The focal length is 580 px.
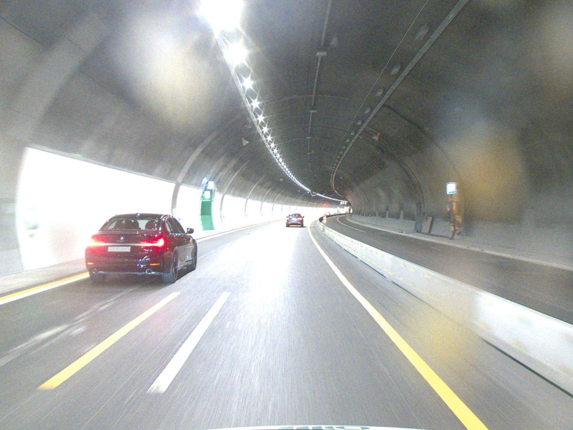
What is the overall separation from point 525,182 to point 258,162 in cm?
3792

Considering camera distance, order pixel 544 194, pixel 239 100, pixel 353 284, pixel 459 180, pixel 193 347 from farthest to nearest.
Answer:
pixel 459 180 → pixel 239 100 → pixel 544 194 → pixel 353 284 → pixel 193 347

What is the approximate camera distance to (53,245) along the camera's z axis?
54.6 ft

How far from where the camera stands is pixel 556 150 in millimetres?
20589

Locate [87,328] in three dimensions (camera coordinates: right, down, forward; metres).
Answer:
(-2.60, 1.42, 7.61)

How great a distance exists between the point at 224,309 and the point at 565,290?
723 cm

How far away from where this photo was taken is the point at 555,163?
68.9ft

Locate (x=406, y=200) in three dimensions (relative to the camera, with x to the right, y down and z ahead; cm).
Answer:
(1070, -123, 5128)

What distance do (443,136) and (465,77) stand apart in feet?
28.2

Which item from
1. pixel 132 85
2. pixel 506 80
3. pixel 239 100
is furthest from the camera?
pixel 239 100

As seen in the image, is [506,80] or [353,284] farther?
[506,80]

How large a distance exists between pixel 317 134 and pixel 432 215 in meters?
15.2

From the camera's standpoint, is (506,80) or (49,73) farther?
(506,80)

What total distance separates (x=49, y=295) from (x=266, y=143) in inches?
1567

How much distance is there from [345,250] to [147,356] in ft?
60.6

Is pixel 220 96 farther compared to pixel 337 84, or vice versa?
pixel 337 84

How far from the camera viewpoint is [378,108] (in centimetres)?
3331

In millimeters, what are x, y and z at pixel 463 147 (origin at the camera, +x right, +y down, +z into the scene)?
(9074, -3290, 29463)

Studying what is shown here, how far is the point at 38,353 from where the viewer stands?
6.28 metres

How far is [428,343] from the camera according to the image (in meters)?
6.90

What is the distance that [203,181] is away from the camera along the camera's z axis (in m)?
41.4

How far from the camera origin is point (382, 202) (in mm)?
67210

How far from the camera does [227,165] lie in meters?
46.2
